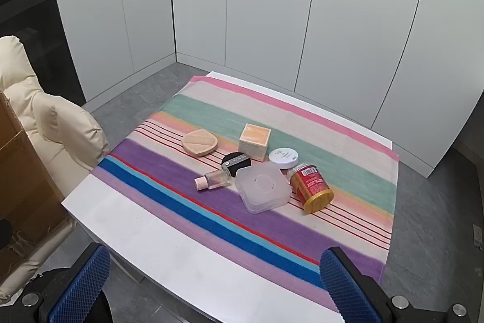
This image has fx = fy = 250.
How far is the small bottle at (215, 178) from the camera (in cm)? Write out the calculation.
Physical size ~ 6.4 cm
Edge pixels: (195, 183), (230, 176)
Size in pixels = sqrt((230 - 195)**2 + (183 - 176)**2) = 36 px
Depth = focal length * physical size / size in pixels = 250 * 6.4 / 36 = 44.4 cm
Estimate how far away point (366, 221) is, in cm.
39.2
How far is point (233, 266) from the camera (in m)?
0.352
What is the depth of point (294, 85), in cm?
127.7
